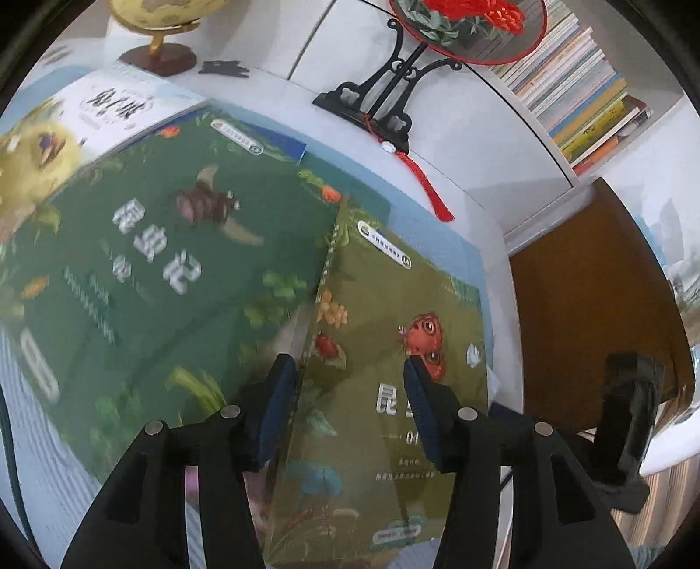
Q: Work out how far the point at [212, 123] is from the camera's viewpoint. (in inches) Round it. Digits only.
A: 6
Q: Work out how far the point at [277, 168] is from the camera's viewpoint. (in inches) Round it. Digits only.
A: 7
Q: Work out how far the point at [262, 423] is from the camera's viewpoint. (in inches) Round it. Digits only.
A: 3
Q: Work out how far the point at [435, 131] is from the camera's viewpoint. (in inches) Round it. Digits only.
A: 13
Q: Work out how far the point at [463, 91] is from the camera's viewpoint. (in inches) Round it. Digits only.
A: 10
